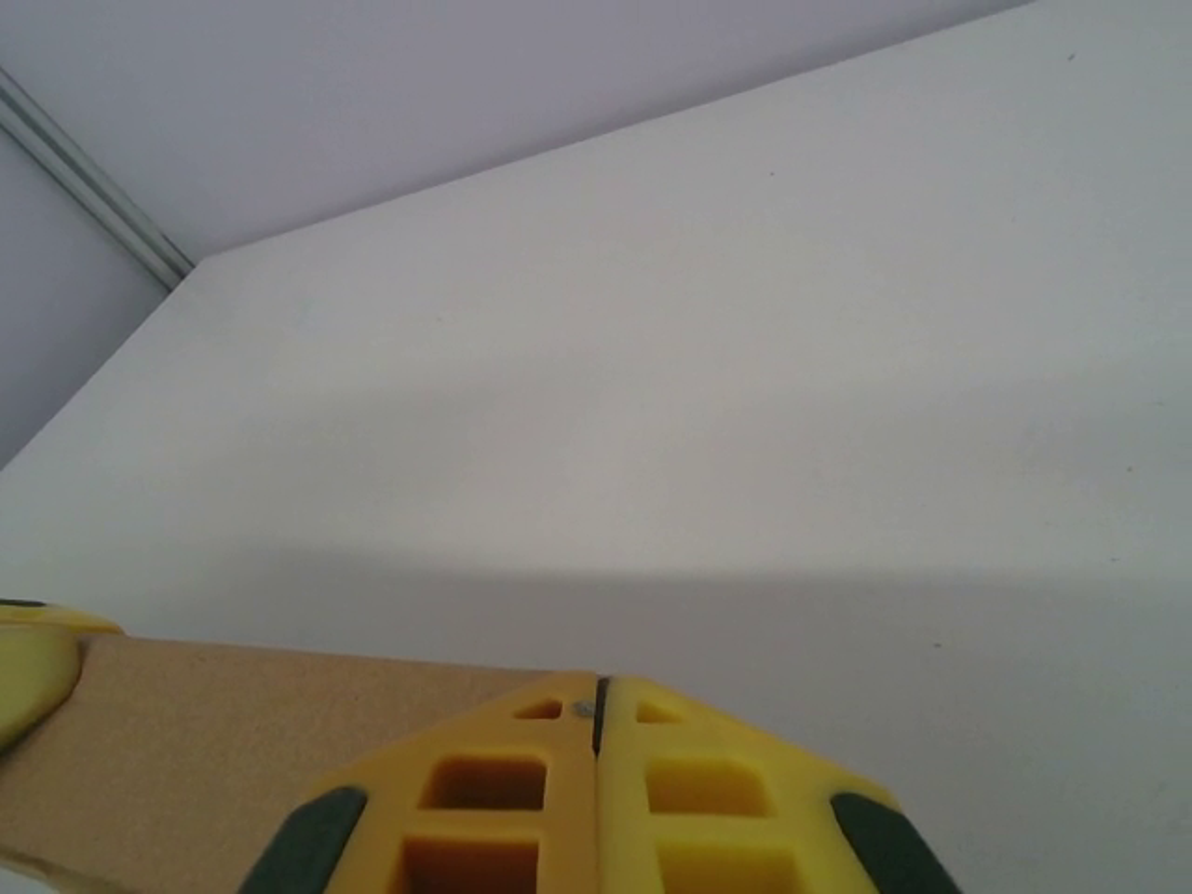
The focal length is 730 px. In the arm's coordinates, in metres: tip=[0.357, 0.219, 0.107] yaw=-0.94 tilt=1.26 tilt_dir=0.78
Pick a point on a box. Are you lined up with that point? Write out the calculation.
Box: pixel (224, 745)
Where the gripper would land, going straight down: (792, 892)
Offset right in the image ≈ -0.076 m
Offset up in the image ≈ 0.011 m
Image right, in the arm's axes = (cos(yaw), sin(yaw)) = (cos(-0.94), sin(-0.94)) = (0.590, -0.808)
Image up, in the arm's axes = (-sin(yaw), cos(yaw)) = (0.808, 0.590)
Move = offset right × image right + offset up × image up = -0.076 × (0.590, -0.808) + 0.011 × (0.808, 0.590) = (-0.036, 0.068) m
Target = tip + move = (0.357, 0.219) + (-0.036, 0.068) = (0.321, 0.287) m
Length of the move = √((-0.036)² + 0.068²) = 0.077 m
Lined up (within 0.02 m)? 0.077 ≥ 0.02, so no
